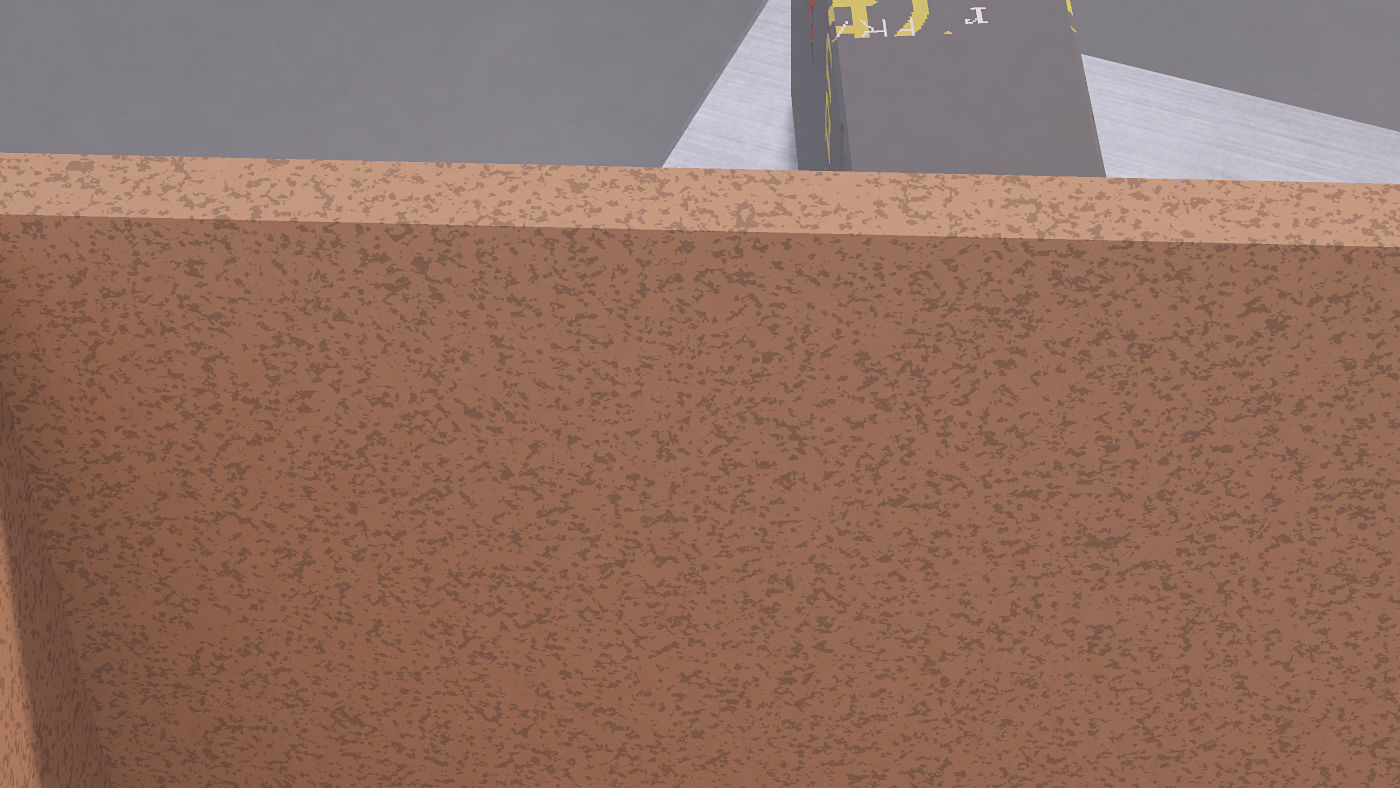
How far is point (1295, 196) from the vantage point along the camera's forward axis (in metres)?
0.305

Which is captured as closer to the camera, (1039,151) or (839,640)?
(839,640)

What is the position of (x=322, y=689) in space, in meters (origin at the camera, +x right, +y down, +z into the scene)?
(-0.046, 0.036, 0.362)

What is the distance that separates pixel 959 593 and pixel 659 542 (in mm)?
36

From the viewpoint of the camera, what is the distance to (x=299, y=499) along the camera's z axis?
0.336 metres

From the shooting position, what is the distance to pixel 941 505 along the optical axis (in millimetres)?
331

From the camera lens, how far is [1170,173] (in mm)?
561

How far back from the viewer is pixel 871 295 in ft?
1.011

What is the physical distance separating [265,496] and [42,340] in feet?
0.107

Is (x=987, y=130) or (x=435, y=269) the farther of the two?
(x=987, y=130)

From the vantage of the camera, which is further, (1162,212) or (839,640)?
(839,640)

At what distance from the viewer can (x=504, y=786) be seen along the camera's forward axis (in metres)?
0.374

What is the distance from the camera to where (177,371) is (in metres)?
0.322

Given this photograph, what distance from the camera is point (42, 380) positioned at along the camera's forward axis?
12.78 inches

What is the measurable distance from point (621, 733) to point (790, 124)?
0.231m

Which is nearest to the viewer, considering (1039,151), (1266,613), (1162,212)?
(1162,212)

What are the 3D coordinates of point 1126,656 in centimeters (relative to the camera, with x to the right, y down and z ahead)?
(5.1, 3.1, 34.9)

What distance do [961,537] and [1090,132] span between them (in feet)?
0.375

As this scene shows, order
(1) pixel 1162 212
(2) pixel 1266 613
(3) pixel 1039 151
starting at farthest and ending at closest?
(3) pixel 1039 151 > (2) pixel 1266 613 > (1) pixel 1162 212

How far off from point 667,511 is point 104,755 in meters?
0.088

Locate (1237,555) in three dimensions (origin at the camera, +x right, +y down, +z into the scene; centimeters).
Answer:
(6.1, 1.8, 33.5)

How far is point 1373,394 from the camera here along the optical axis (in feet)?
1.032

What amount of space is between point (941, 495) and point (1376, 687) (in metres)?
0.062
